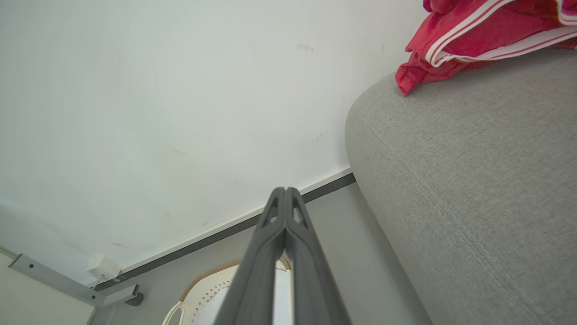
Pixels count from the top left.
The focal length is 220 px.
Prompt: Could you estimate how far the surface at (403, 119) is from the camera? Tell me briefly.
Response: 29.9 centimetres, roughly.

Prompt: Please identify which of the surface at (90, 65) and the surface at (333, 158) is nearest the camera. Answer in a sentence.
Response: The surface at (90, 65) is the nearer one.

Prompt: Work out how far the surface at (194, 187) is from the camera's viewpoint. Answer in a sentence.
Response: The surface at (194, 187) sits about 70.4 centimetres away.

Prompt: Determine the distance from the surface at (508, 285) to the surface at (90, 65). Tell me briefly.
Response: 76.8 centimetres

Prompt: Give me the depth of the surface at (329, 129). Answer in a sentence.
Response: I'd say 62.3 centimetres.

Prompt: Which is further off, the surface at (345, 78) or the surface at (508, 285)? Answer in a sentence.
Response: The surface at (345, 78) is more distant.

